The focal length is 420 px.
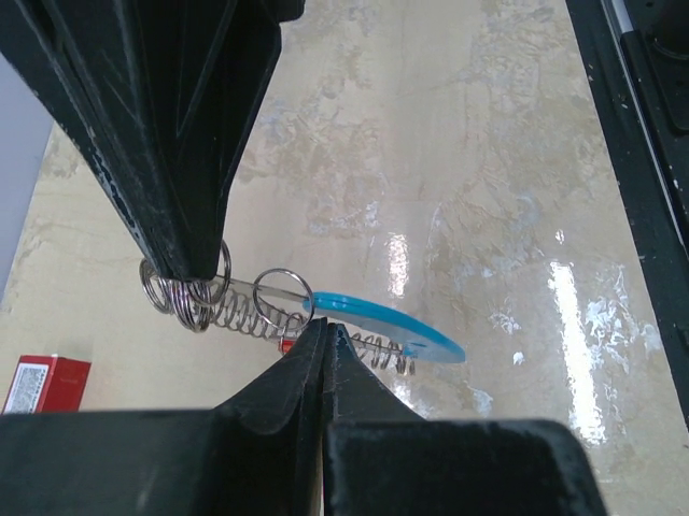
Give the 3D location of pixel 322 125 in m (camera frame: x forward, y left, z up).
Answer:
(0.482, 0.033, 0.157)

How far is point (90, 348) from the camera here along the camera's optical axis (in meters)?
0.459

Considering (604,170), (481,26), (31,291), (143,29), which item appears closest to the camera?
(143,29)

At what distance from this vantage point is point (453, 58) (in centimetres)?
46.9

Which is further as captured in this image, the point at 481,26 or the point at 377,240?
the point at 481,26

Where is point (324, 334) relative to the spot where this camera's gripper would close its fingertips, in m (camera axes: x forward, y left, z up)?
(-0.020, 0.000, 0.002)

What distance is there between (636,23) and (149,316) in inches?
23.12

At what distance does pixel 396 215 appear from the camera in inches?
16.49

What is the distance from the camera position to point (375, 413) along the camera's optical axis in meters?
0.074

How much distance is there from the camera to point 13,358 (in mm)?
481

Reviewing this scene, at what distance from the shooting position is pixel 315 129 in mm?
483

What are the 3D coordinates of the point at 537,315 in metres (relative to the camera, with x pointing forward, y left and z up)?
(0.353, -0.157, -0.046)

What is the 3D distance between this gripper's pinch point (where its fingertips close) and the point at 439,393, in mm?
236

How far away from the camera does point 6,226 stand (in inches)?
21.19

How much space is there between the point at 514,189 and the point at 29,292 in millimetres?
572

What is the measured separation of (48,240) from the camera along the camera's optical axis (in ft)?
1.749

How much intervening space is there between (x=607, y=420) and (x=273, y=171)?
39.5cm

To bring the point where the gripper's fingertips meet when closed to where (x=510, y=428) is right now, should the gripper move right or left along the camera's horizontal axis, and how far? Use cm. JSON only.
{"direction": "right", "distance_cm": 2.1}

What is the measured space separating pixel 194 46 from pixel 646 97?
17.39 inches

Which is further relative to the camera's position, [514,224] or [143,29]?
[514,224]

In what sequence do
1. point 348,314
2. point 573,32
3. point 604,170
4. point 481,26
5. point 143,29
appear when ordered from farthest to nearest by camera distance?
point 481,26 → point 573,32 → point 604,170 → point 348,314 → point 143,29

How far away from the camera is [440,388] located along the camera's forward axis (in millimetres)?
352

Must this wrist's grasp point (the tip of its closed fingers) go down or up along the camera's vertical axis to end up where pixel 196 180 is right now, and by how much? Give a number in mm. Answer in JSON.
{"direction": "up", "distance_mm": 46}

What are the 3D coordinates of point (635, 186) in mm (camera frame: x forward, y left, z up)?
(370, -253, 67)

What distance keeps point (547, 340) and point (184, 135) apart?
0.330m

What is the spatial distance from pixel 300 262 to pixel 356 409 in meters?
0.356

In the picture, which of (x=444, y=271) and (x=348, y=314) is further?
(x=444, y=271)
